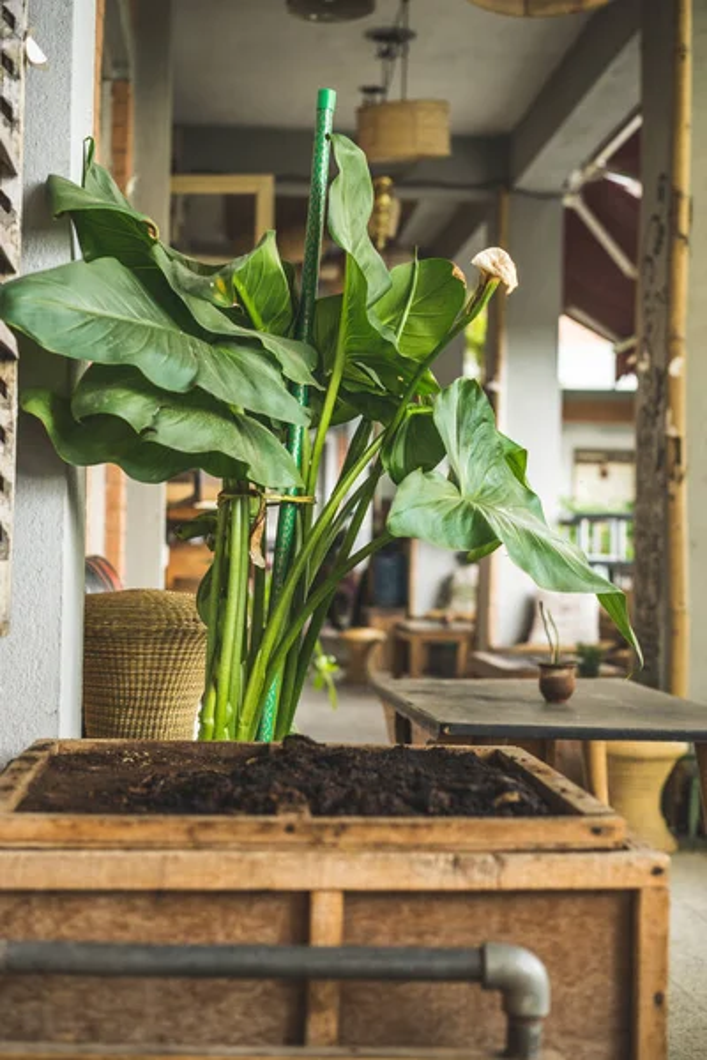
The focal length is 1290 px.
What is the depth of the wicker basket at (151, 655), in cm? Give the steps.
Edges: (142, 589), (142, 740)
True size ≈ 28.3 cm
Apparent size = 740 - 589 = 151 px
Depth = focal length × true size / apparent size = 1290 × 28.3 / 151 = 241.8 cm
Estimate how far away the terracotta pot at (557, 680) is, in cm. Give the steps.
Edges: (557, 662), (557, 704)
True size ≈ 11.3 cm
Apparent size = 704 - 662 = 42 px
Depth = focal length × true size / apparent size = 1290 × 11.3 / 42 = 347.1 cm
